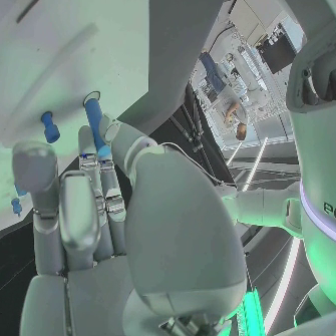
* **the long blue peg located at (93, 121) z distance from camera:** 113 mm
* **the short blue peg located at (50, 126) z distance from camera:** 80 mm
* **the spot at pixel (85, 89) z distance from camera:** 105 mm
